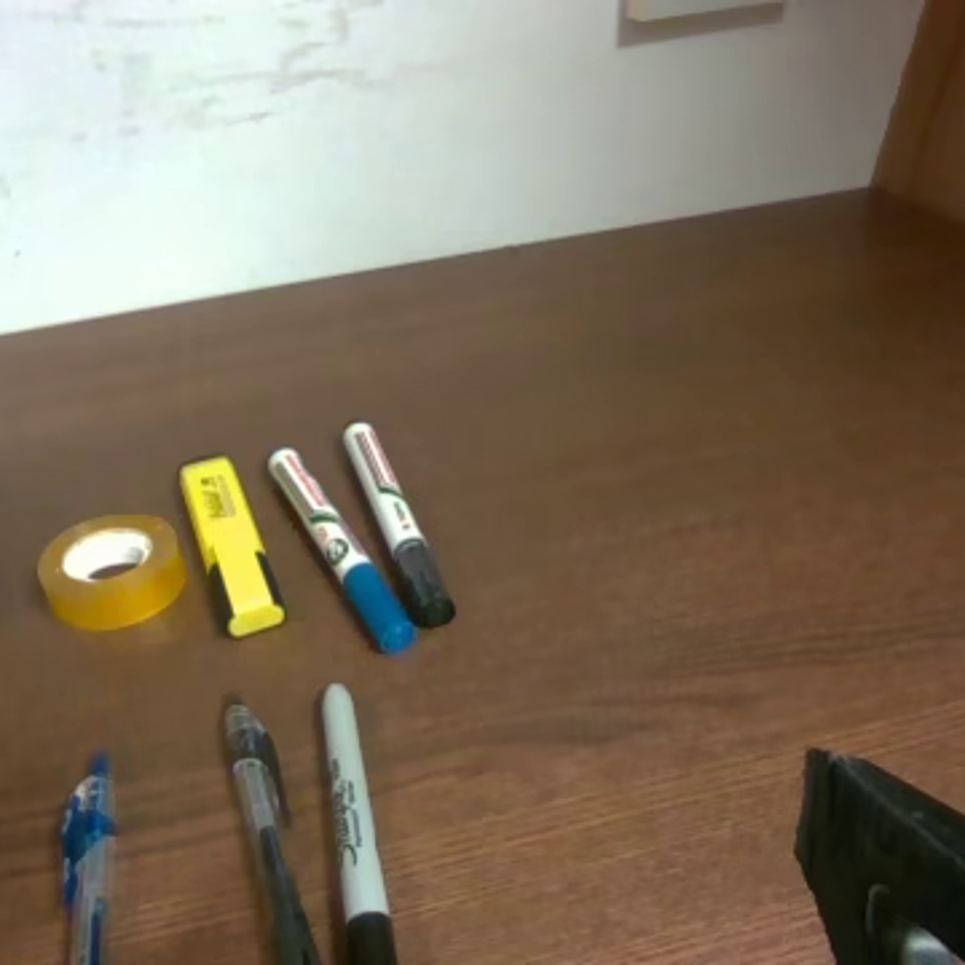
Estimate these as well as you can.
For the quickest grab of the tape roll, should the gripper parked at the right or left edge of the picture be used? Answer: Left
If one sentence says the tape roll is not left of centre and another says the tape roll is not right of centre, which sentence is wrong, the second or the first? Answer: The first
